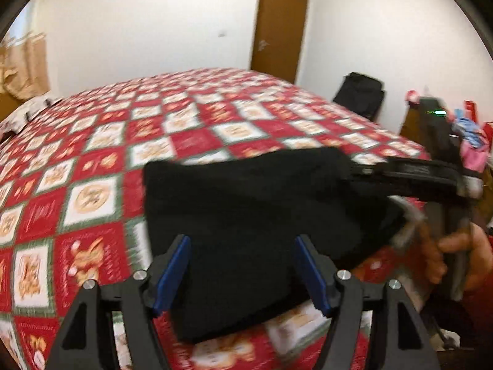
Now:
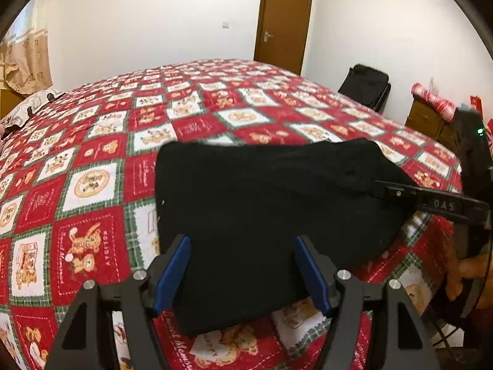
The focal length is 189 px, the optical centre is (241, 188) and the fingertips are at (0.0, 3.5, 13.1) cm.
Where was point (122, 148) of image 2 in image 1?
[120, 163]
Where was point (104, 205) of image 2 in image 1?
[105, 221]
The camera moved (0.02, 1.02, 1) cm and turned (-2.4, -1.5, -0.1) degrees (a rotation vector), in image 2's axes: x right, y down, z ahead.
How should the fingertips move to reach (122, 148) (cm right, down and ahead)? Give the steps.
In image 1: (120, 163)
Lens distortion: too large to triangulate
Estimated depth ≈ 24.6 cm
Right of the camera ≈ -18.4 cm
Down from the camera ≈ -6.1 cm
Offset = (right, down, depth) − fingertips = (-18.4, -6.1, 24.6) − (0.0, 3.5, 13.1) = (-18.4, -9.6, 11.5) cm
Would closing now pinch that exact spot? no
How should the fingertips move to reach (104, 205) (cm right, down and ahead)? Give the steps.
In image 1: (105, 221)
Lens distortion: too large to triangulate
Estimated depth ≈ 16.2 cm
Right of the camera ≈ -14.5 cm
Down from the camera ≈ 1.9 cm
Offset = (right, down, depth) − fingertips = (-14.5, 1.9, 16.2) − (0.0, 3.5, 13.1) = (-14.5, -1.6, 3.1) cm
Would closing now pinch that exact spot? no
